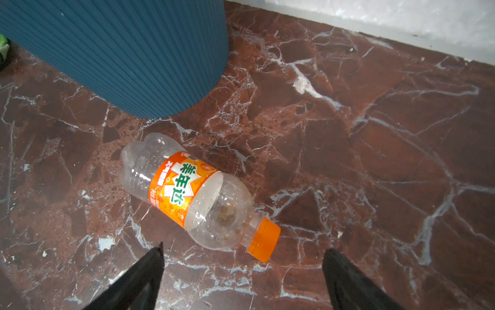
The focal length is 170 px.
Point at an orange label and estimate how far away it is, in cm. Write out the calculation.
Position in the image: (183, 173)
Edge pixels: (156, 172), (195, 195)
Apparent size = √((195 − 156)² + (195 − 172)²) = 45 px
Actual size ≈ 3.9 cm
Depth = focal length × actual size / apparent size = 170 × 3.9 / 45 = 14.7 cm
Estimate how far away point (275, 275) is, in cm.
16.7
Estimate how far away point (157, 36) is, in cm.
14.7
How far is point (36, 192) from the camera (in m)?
0.23
